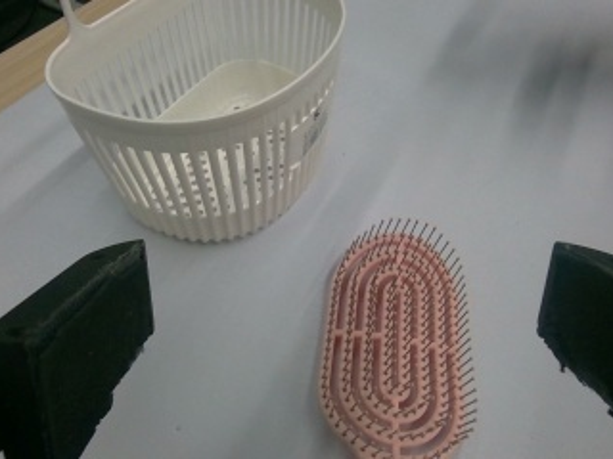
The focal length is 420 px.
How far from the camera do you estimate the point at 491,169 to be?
0.30 metres

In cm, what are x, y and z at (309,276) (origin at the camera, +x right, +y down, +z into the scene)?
(0.2, 2.8, 24.6)

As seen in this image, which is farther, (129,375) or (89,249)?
(89,249)

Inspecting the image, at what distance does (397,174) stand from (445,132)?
2.51 inches

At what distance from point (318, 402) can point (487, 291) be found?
11.8 centimetres

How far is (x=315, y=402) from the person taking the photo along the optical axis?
205mm

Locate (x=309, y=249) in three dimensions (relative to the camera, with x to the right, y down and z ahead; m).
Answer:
(0.002, 0.013, 0.257)

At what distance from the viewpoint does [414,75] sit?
1.211ft

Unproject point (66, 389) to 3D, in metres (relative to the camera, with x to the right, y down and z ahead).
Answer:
(-0.036, 0.024, 0.061)

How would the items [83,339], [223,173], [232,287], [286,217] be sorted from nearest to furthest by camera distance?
[83,339] → [223,173] → [232,287] → [286,217]

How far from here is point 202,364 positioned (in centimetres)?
21.3

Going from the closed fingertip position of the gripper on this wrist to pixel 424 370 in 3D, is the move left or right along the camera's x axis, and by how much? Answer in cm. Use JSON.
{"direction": "right", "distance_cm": 4.7}

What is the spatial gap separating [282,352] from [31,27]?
189.0cm

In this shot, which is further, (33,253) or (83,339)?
(33,253)

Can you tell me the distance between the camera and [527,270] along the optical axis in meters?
0.25

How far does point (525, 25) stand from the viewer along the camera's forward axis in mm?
424

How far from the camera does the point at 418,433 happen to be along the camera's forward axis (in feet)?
0.60

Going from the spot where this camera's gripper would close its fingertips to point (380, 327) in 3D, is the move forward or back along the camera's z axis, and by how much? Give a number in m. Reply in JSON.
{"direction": "forward", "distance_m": 0.104}

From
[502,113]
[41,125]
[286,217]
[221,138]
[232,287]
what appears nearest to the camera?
[221,138]

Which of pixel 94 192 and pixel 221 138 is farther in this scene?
pixel 94 192

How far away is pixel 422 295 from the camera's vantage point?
0.23 metres

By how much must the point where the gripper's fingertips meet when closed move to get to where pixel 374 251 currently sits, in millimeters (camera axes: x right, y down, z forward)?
(29, 6, 127)

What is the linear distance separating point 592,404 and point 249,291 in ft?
0.61

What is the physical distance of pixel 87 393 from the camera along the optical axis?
0.218ft

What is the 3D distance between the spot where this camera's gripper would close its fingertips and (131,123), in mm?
111

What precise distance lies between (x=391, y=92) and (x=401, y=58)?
55 mm

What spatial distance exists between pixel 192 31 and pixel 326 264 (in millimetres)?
172
